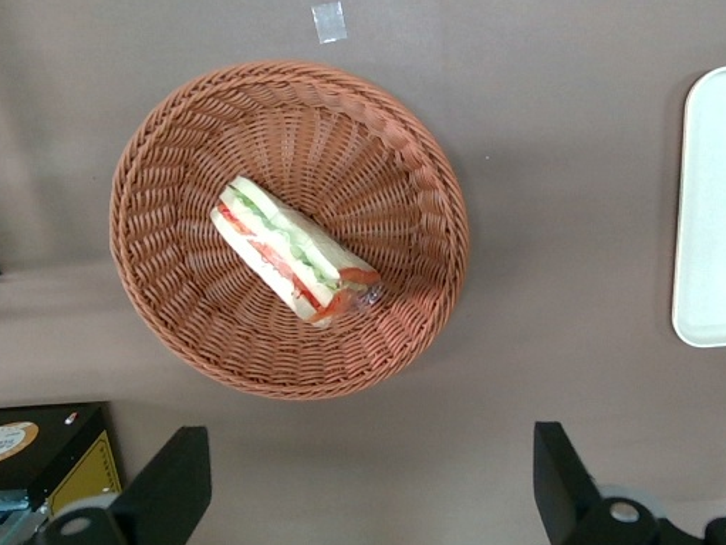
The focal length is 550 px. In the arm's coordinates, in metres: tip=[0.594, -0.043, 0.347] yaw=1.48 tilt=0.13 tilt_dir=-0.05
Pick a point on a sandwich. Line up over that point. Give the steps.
Sandwich: pixel (321, 279)
Where the gripper would land: (390, 175)
Gap right in the picture ~ -0.048 m
Gap up in the picture ~ -0.053 m
Picture right, in the arm's axes = (cos(yaw), sin(yaw)) = (cos(1.48), sin(1.48)) = (0.091, 0.996)
Picture up, in the arm's axes = (-sin(yaw), cos(yaw)) = (-0.996, 0.091)
Move = gap right * picture right + gap up * picture up = -0.048 * (0.091, 0.996) + (-0.053) * (-0.996, 0.091) = (0.048, -0.053) m
Target = tip + move = (0.594, -0.043) + (0.048, -0.053) = (0.642, -0.096) m
Length of the move = sqrt(0.048**2 + (-0.053)**2) = 0.072 m
Lined up to begin with (within 0.02 m)? 0.072 >= 0.02, so no
